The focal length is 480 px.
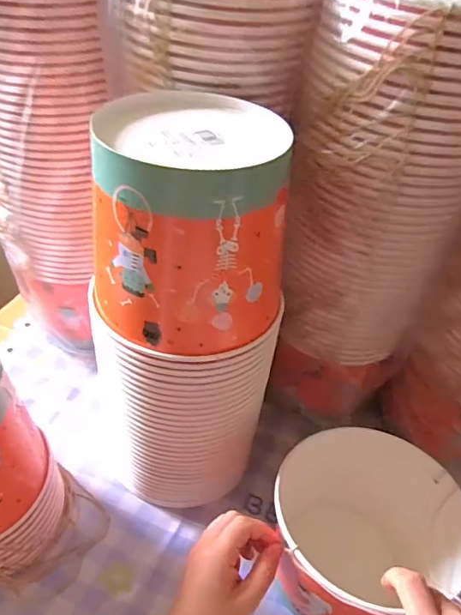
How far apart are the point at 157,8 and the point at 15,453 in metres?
0.350

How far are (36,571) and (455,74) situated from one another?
1.749ft

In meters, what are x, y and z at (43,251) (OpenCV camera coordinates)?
(-0.215, -0.055, 0.559)

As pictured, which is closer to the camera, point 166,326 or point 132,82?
point 166,326

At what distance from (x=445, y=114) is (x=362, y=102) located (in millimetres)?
57

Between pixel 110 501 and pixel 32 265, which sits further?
pixel 32 265

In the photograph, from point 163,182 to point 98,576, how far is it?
1.200ft

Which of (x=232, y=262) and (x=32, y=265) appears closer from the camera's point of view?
(x=232, y=262)

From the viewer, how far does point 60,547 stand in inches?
17.60

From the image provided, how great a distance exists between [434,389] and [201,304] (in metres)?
0.294

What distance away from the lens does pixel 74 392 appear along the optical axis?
2.029 feet

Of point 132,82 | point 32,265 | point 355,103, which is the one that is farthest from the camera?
point 32,265

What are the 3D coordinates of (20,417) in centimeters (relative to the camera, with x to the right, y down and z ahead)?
(-17.7, 9.6, 38.5)

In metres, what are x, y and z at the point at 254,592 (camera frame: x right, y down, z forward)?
(0.018, 0.224, 0.340)

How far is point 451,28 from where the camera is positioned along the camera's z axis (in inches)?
13.00

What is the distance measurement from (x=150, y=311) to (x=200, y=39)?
7.98 inches

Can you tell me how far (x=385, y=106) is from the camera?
35.9 cm

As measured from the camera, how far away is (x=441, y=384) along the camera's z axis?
0.487 metres

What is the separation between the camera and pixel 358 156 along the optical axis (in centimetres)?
38.4

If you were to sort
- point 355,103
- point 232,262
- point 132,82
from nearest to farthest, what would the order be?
1. point 232,262
2. point 355,103
3. point 132,82

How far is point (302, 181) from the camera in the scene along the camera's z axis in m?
0.449

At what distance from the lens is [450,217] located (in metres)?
0.428

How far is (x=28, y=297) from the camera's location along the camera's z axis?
60.2 centimetres
